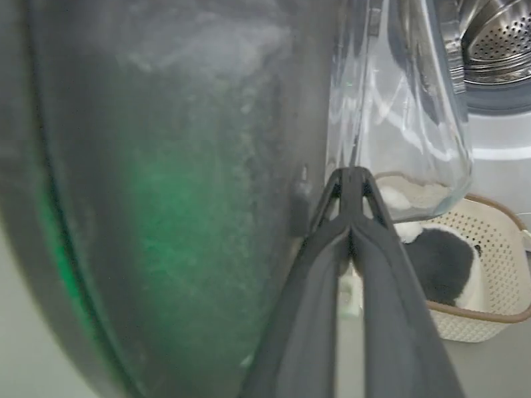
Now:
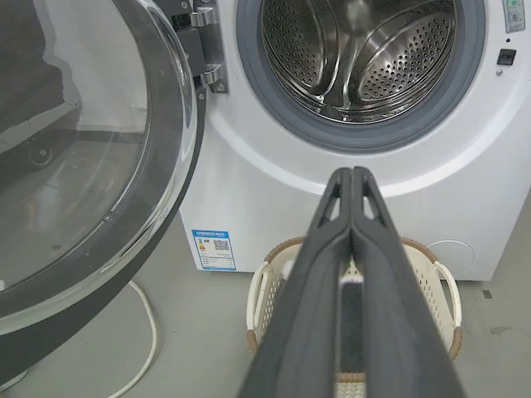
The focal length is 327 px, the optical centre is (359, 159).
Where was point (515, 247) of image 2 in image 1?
out of view
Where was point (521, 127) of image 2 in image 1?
out of view
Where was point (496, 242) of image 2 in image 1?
out of view
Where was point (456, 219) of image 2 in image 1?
out of view
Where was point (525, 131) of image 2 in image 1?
out of view
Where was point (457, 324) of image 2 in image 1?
out of view
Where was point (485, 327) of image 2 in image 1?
out of view
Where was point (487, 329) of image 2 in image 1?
out of view
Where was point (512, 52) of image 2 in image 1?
out of view
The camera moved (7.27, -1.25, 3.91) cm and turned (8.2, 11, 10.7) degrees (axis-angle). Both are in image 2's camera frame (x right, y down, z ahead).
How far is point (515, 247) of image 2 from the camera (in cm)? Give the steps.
Match in image 1: out of view, so can't triangulate
Depth by eye: about 80.8 cm
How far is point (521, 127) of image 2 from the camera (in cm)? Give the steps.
Match in image 1: out of view, so can't triangulate
Depth by eye: about 48.8 cm
